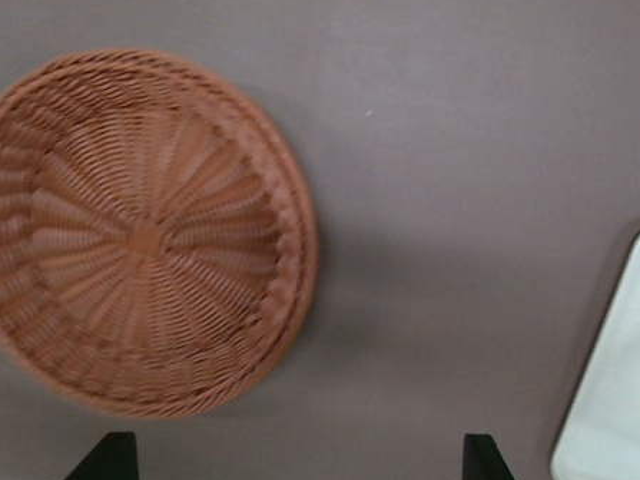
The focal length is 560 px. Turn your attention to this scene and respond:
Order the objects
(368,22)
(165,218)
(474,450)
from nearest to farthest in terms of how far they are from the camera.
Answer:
(474,450), (368,22), (165,218)

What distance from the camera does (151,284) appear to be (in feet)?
1.596

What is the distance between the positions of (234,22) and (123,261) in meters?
0.220

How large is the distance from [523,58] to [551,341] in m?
0.241

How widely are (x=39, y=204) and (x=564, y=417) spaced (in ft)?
1.645

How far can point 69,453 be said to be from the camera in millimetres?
539

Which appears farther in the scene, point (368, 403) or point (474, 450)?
point (368, 403)

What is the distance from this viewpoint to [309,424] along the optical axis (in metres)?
0.510

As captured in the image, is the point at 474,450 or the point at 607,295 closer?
the point at 474,450

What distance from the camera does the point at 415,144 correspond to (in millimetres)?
457

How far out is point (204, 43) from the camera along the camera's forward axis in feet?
1.508

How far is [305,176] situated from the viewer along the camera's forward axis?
1.540ft

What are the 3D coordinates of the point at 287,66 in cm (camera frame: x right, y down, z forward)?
(-2.6, -14.0, 45.6)

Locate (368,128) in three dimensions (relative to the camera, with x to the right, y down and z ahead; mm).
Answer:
(40, -91, 459)

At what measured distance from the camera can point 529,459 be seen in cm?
49.6

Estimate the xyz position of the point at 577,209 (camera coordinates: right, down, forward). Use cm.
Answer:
(21.5, -2.5, 45.4)

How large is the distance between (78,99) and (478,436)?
422 mm

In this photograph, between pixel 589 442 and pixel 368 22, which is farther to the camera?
pixel 589 442

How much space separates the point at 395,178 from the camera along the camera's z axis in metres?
0.464

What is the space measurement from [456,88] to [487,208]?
10.1 cm

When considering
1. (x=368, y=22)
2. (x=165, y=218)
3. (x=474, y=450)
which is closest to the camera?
(x=474, y=450)

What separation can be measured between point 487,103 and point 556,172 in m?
0.080

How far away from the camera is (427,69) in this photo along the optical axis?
447 mm
